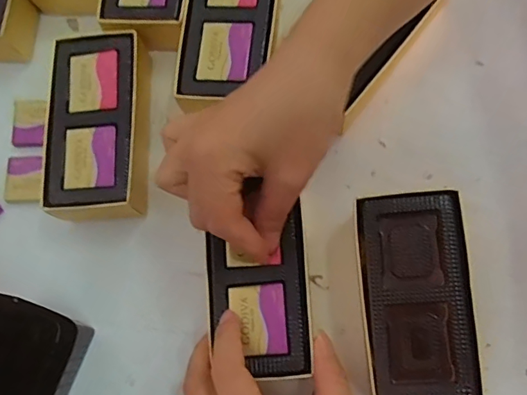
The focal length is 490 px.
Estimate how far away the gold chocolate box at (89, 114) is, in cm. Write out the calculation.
Edges: (100, 34), (95, 219)
Actual size ≈ 11.9 cm
Size in pixels = √((100 − 95)² + (219 − 34)²) = 185 px
Depth = focal length × actual size / size in pixels = 490 × 11.9 / 185 = 31.5 cm
